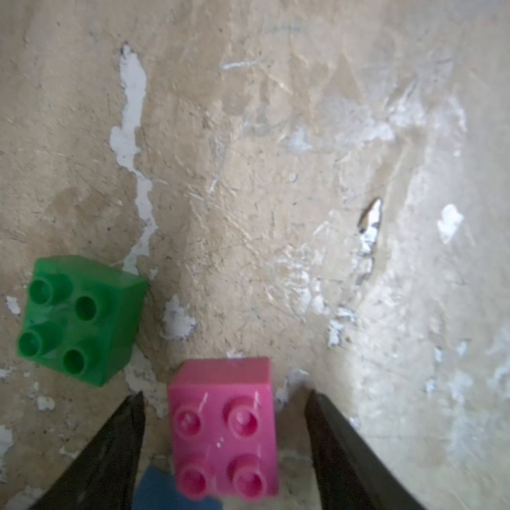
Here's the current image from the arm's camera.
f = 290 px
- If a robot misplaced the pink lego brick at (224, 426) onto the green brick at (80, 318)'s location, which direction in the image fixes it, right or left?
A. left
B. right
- B
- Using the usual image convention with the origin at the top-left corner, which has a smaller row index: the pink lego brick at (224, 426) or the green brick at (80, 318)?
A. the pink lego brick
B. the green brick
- B
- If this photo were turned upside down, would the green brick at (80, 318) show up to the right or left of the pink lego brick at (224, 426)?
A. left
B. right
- B
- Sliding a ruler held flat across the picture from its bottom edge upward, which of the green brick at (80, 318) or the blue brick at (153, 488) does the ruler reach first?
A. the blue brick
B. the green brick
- A
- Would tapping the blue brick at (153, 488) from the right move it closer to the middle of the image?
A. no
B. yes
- A
